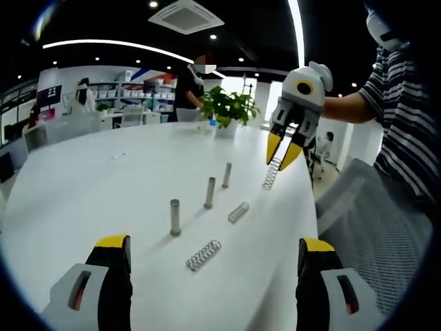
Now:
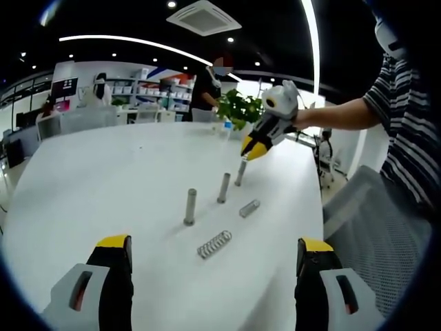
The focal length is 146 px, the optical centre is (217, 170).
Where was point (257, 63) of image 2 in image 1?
[240, 59]
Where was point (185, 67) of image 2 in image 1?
[169, 67]
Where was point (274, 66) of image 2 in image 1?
[258, 61]
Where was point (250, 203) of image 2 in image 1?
[239, 207]
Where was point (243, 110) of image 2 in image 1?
[228, 107]
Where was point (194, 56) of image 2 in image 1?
[177, 55]
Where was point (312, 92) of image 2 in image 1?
hidden
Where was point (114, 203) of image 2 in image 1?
[99, 217]
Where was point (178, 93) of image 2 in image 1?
[162, 93]
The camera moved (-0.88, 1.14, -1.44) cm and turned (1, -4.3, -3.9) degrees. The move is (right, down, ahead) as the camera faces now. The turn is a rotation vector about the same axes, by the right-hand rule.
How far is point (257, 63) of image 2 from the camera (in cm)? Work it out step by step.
In image 1: (240, 59)
Lens distortion: too large to triangulate
Estimated depth ≈ 370.7 cm
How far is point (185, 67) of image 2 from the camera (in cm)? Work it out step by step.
In image 1: (169, 67)
Lens distortion: too large to triangulate
Estimated depth ≈ 453.3 cm
